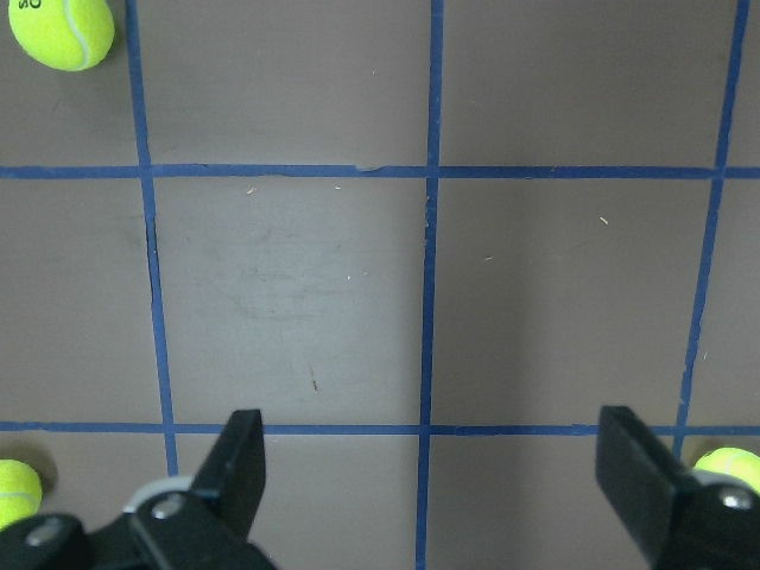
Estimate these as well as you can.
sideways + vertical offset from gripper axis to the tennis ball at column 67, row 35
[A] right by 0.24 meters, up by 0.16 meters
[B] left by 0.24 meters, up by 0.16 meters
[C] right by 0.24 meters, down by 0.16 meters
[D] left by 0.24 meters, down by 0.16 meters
B
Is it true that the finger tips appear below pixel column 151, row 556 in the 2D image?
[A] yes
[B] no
B
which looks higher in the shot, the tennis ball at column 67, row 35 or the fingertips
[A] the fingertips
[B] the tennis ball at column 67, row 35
B
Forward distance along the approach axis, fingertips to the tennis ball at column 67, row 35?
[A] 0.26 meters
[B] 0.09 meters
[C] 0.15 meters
A
